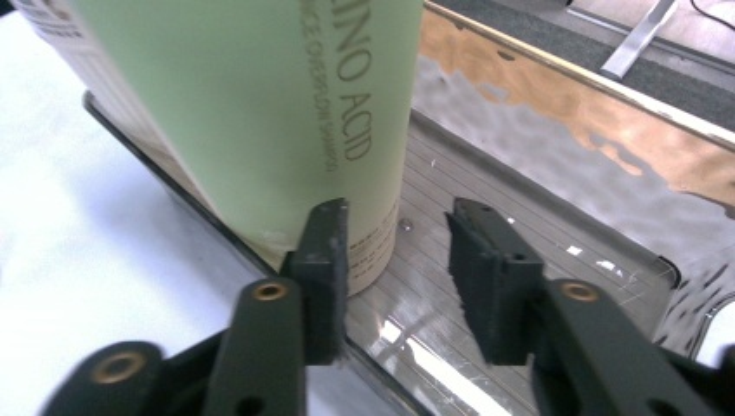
How far does pixel (94, 125) lie from the point of view of this shot? Roughly is fine. Spell it out. Answer: Twenty-six centimetres
What is the direct line distance between pixel (56, 229) and pixel (94, 125)? Roughly is fine. Spell it out. Answer: Eight centimetres
For pixel (352, 302) and pixel (59, 30), which is farther from the camera? Answer: Pixel (352, 302)
